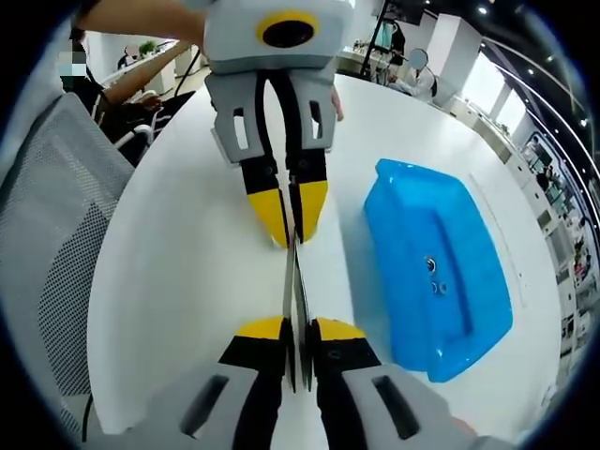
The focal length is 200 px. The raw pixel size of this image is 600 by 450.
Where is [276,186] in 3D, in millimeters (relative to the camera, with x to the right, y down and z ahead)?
(-16, -27, 121)

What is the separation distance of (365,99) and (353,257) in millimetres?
404

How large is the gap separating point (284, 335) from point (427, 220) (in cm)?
19.3

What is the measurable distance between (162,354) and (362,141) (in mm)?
326

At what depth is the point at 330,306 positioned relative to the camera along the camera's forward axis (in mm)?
132

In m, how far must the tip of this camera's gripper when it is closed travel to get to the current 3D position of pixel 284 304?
0.019

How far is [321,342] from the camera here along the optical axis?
0.261 feet

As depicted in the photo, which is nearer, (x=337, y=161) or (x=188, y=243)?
(x=188, y=243)

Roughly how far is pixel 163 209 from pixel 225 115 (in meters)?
0.111

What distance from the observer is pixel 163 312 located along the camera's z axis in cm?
10.8

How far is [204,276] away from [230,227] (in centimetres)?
4.5

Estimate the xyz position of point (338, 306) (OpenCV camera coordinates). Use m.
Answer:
(0.027, 0.055, 0.133)

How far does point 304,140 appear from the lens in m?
0.116

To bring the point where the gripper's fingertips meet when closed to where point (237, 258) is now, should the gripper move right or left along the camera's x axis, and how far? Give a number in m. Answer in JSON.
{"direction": "left", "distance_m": 0.051}

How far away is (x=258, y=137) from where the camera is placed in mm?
107

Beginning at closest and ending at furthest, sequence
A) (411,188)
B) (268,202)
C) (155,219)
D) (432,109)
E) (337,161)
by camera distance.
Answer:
(268,202), (155,219), (411,188), (337,161), (432,109)

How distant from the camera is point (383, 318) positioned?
0.430ft

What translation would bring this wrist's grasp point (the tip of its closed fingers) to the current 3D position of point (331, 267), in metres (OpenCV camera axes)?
(0.019, -0.033, 0.023)

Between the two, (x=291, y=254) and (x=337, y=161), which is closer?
(x=291, y=254)

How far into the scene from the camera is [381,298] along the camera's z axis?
14.0 centimetres

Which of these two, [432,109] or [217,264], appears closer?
[217,264]

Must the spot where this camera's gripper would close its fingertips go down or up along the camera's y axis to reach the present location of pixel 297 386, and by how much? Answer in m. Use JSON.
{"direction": "down", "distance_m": 0.041}

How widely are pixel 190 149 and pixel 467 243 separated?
1.086ft

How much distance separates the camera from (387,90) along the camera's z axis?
0.495m

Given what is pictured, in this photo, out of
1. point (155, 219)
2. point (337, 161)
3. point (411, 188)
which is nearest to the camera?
point (155, 219)

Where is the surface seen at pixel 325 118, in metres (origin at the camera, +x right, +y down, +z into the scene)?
(0.016, -0.072, 0.114)

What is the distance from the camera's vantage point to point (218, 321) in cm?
11.5
